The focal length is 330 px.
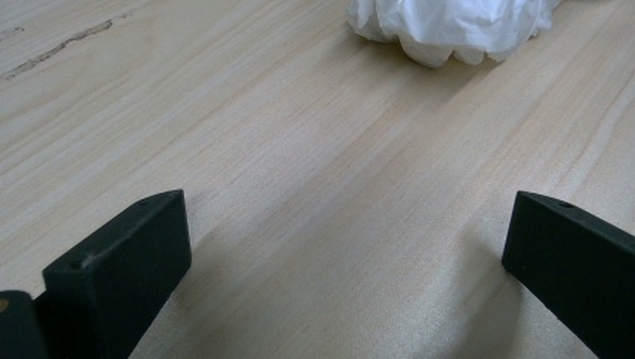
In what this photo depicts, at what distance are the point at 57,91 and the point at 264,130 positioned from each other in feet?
0.279

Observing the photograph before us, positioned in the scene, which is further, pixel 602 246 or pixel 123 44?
pixel 123 44

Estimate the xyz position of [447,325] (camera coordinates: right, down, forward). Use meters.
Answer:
(0.036, 0.040, 0.090)

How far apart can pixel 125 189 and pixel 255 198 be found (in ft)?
0.145

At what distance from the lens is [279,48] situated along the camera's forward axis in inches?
5.41

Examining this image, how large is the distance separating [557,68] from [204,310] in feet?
0.528

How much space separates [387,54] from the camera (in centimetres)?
13.6

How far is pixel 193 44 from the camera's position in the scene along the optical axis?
139 millimetres

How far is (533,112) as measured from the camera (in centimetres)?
12.3

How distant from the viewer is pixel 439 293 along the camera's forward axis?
93 millimetres

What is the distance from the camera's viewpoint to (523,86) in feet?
0.423

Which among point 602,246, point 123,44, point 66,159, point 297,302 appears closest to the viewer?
point 602,246

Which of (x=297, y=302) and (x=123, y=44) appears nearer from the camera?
(x=297, y=302)

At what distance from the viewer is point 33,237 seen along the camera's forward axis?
0.101 meters

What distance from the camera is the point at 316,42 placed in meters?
0.139

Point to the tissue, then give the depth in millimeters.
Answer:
[450, 26], 97 millimeters

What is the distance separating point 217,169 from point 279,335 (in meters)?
0.057

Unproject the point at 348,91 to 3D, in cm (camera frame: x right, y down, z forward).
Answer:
(1.2, -3.4, 12.7)
